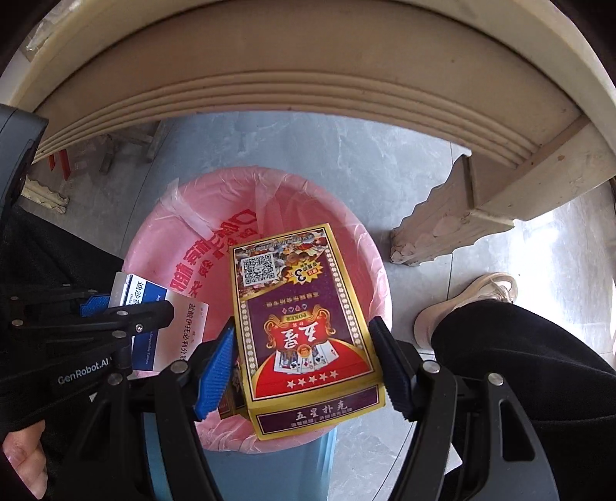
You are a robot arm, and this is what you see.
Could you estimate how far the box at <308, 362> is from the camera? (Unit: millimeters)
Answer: Roughly 94 mm
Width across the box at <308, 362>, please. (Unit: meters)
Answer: Roughly 0.06 m
